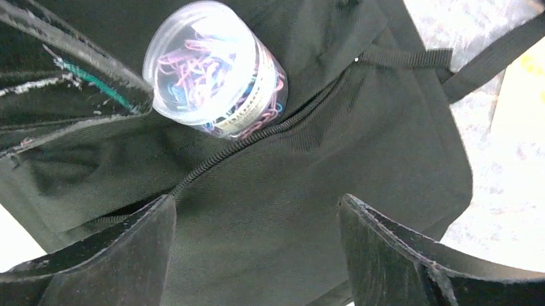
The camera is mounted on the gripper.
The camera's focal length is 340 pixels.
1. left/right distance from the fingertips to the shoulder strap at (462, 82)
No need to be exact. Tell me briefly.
Probably 19cm to the right.
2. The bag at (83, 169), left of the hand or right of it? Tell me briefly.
Should be left.
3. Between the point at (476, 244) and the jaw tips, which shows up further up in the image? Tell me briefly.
The jaw tips are further up in the image.
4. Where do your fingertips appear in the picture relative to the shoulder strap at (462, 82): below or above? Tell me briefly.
The fingertips appear below the shoulder strap at (462, 82) in the picture.
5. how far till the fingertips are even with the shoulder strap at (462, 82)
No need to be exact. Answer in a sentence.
I'd say 17cm.
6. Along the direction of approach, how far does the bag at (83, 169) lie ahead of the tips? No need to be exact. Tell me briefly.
3cm in the pointing direction.
